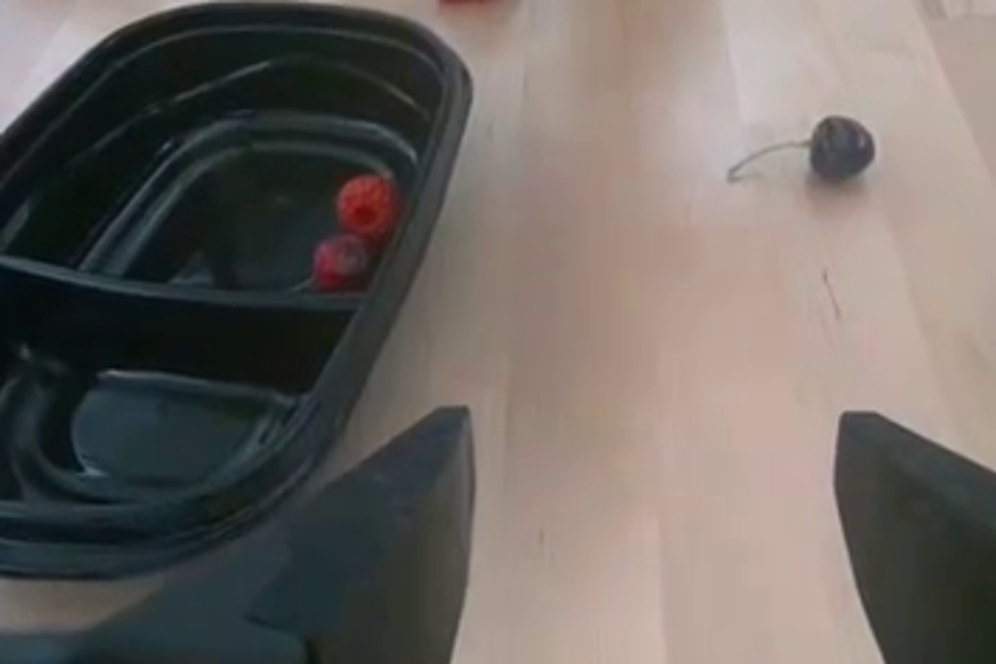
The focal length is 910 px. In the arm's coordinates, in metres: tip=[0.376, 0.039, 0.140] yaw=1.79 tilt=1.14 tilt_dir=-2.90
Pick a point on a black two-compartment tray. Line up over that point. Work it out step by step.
Black two-compartment tray: pixel (97, 367)
Going straight down, the gripper lands: below the image
Gap right in the image ≈ -0.170 m
Gap up in the image ≈ 0.134 m
Image right, in the arm's axes = (cos(yaw), sin(yaw)) = (cos(1.79), sin(1.79)) = (-0.217, 0.976)
Image up, in the arm's axes = (-sin(yaw), cos(yaw)) = (-0.976, -0.217)
Move = gap right × image right + gap up × image up = -0.170 × (-0.217, 0.976) + 0.134 × (-0.976, -0.217) = (-0.094, -0.195) m
Goal = tip + move = (0.376, 0.039) + (-0.094, -0.195) = (0.282, -0.156) m
Length of the move = √((-0.094)² + (-0.195)²) = 0.216 m
Lined up before moving (within 0.02 m)? 0.216 ≥ 0.02, so no
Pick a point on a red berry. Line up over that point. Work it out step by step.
Red berry: pixel (339, 257)
Going straight down, the gripper lands: below the image
Gap right in the image ≈ -0.099 m
Gap up in the image ≈ 0.183 m
Image right, in the arm's axes = (cos(yaw), sin(yaw)) = (cos(1.79), sin(1.79)) = (-0.217, 0.976)
Image up, in the arm's axes = (-sin(yaw), cos(yaw)) = (-0.976, -0.217)
Move = gap right × image right + gap up × image up = -0.099 × (-0.217, 0.976) + 0.183 × (-0.976, -0.217) = (-0.157, -0.136) m
Goal = tip + move = (0.376, 0.039) + (-0.157, -0.136) = (0.219, -0.097) m
Length of the move = √((-0.157)² + (-0.136)²) = 0.208 m
Lined up before moving (within 0.02 m)? 0.208 ≥ 0.02, so no
